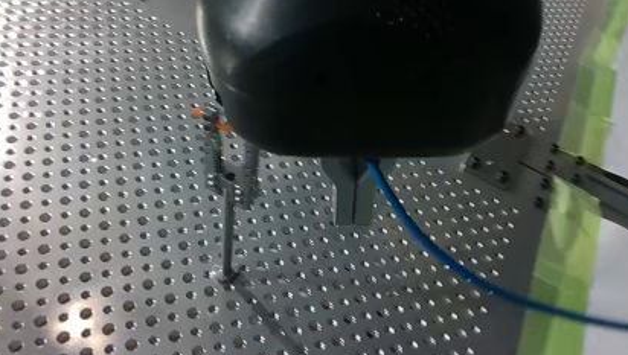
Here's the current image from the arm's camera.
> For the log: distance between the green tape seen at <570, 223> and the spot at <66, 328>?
44.4 cm.
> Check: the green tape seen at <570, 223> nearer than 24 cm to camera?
No.
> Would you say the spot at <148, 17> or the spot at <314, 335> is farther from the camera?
The spot at <148, 17>.
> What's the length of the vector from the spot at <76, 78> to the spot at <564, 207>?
49.7 cm.
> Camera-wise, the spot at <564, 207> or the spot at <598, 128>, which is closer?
The spot at <564, 207>.
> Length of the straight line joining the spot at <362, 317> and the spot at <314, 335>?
4.1 cm.
